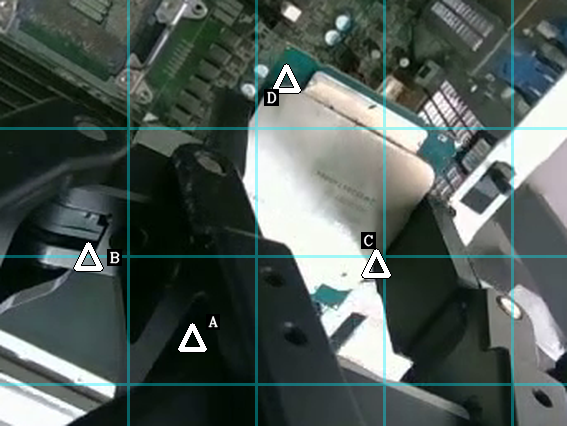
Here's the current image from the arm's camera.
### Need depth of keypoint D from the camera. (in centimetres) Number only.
13.7

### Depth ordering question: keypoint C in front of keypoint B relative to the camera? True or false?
False.

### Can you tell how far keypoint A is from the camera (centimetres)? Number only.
9.2

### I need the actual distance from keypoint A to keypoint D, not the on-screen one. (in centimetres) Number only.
6.6

